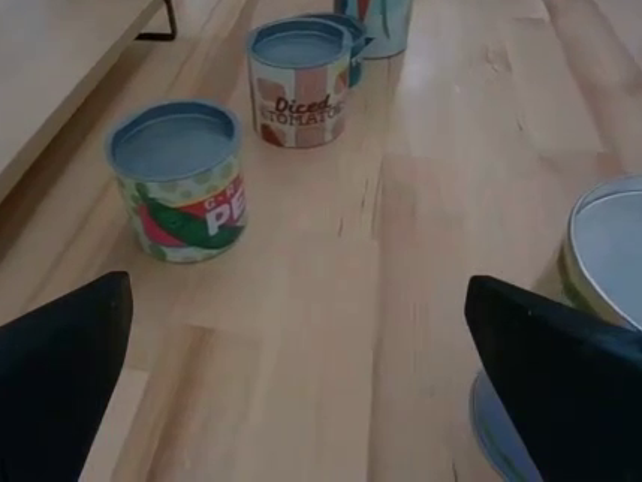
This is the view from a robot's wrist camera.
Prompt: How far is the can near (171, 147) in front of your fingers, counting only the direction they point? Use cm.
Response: 14.1 centimeters

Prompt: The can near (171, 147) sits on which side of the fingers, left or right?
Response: Left

